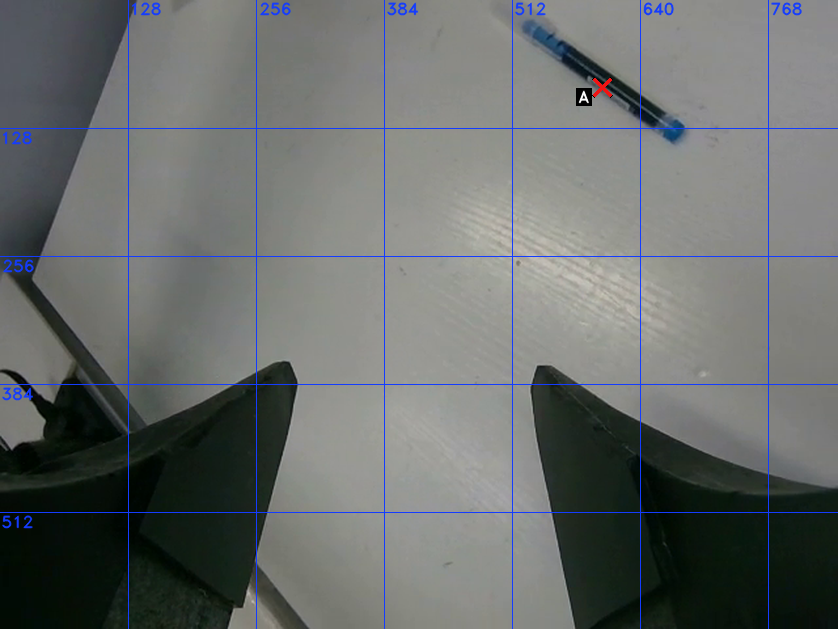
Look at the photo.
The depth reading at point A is 10.6 in.
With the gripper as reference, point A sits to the right.
